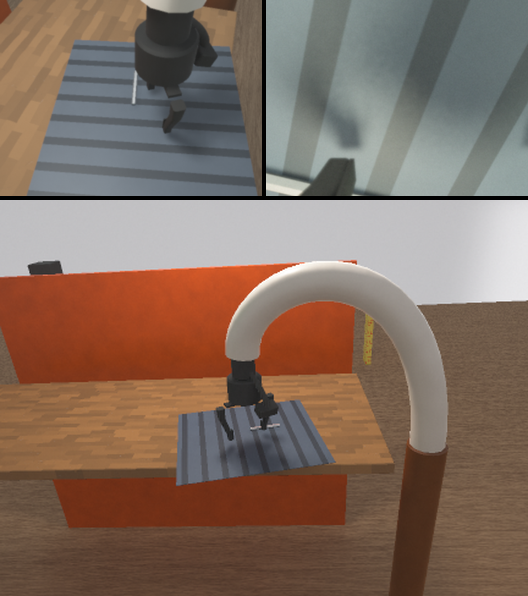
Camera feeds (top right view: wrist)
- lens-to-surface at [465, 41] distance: 9 cm
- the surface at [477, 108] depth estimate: 11 cm
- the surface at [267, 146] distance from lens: 11 cm
